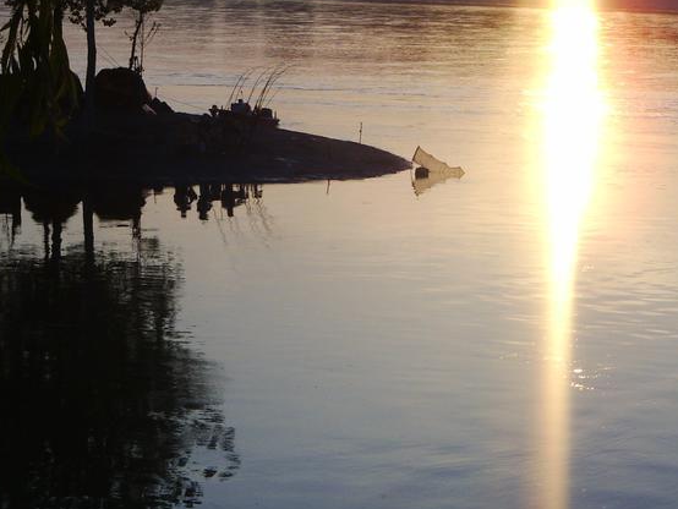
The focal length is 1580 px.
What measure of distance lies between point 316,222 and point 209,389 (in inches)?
595

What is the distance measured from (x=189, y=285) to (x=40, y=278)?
2696 millimetres

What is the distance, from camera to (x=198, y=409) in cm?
1989

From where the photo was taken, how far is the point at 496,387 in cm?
2161

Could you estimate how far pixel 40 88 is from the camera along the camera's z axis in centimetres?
485

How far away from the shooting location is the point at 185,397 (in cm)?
2053

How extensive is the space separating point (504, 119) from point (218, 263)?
33269 millimetres

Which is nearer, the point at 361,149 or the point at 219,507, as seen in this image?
the point at 219,507

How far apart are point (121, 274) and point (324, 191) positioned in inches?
489

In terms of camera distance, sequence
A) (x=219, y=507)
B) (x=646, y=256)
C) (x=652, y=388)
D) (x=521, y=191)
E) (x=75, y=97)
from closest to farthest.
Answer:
1. (x=75, y=97)
2. (x=219, y=507)
3. (x=652, y=388)
4. (x=646, y=256)
5. (x=521, y=191)

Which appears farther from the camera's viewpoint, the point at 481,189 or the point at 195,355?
the point at 481,189

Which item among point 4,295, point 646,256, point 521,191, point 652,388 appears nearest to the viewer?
point 652,388

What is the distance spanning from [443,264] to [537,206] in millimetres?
9418

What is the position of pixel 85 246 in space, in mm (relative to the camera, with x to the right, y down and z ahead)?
(-5143, -158, 31873)

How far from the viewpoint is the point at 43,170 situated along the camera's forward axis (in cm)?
4142

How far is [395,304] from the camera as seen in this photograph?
2721cm

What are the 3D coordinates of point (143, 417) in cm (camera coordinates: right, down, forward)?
(-239, 200, 1931)

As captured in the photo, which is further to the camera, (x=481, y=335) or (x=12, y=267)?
(x=12, y=267)

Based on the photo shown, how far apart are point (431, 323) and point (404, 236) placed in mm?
8339

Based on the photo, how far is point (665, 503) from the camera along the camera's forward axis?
55.4ft

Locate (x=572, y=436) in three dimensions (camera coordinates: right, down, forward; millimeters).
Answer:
(2795, 2184, 19360)

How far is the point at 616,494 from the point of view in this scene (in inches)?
670

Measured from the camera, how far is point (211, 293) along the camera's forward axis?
91.6 ft
